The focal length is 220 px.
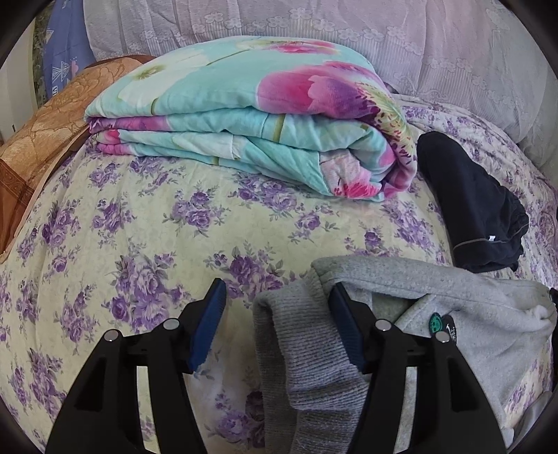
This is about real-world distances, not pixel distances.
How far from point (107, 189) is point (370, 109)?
0.920ft

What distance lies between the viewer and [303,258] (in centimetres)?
16.3

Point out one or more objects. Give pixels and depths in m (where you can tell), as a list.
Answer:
- folded turquoise quilt [244,115]: 0.181 m
- grey pants [452,314]
- dark garment [471,216]
- flowered bedspread [146,223]: 0.167 m

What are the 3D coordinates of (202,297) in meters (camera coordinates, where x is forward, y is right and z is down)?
(0.137, -0.050, 0.046)

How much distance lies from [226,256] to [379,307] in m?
0.12

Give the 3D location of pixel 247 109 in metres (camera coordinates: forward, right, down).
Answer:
(0.179, -0.026, -0.114)

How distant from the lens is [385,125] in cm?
15.3

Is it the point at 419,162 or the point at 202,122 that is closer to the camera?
the point at 202,122

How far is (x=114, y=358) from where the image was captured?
4.8cm

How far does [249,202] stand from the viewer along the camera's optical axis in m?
0.19

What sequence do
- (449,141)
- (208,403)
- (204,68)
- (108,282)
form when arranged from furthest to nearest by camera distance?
(449,141) > (204,68) > (108,282) > (208,403)

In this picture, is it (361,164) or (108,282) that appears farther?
(361,164)

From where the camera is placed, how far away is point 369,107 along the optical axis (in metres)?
0.15

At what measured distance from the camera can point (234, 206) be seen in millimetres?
187

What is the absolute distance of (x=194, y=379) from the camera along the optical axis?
0.10 meters

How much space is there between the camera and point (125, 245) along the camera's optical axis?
0.495ft

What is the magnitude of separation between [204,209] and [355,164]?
0.14 m

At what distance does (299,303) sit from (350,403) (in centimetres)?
6.3
